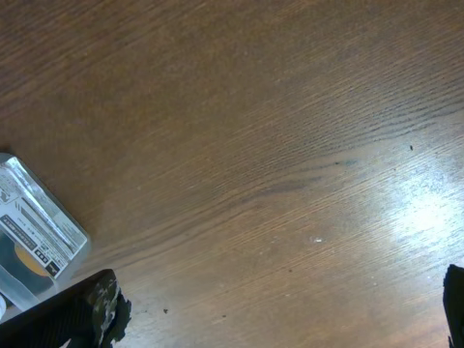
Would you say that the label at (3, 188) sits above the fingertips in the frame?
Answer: Yes
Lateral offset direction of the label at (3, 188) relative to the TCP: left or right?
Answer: Left
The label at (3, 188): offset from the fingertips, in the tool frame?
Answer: Left 0.197 meters, down 0.034 meters, forward 0.130 meters
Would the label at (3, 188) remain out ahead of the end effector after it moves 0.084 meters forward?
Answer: Yes
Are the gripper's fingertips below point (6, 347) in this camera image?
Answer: No
